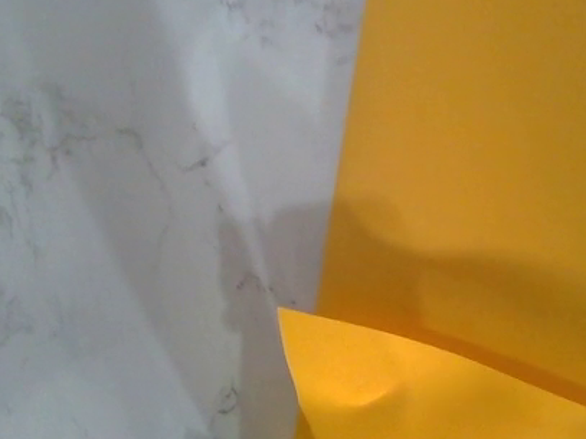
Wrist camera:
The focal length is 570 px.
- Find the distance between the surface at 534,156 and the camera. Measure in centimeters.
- Around 9.9 cm
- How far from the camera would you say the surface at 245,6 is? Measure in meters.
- Around 0.159 m
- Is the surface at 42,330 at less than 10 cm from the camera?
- Nope
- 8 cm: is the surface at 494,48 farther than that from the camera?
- Yep
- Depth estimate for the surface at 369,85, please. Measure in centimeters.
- Around 12.7 cm
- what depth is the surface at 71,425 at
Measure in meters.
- Around 0.252 m
